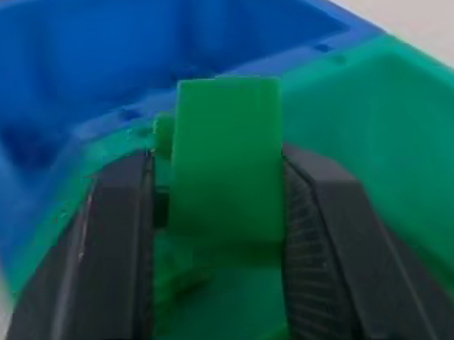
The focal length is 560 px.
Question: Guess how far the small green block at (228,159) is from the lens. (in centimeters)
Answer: The depth is 9.0 cm.

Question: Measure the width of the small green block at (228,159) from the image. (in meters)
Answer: Maybe 0.018 m.

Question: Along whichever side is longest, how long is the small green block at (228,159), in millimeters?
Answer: Estimated 28 mm.

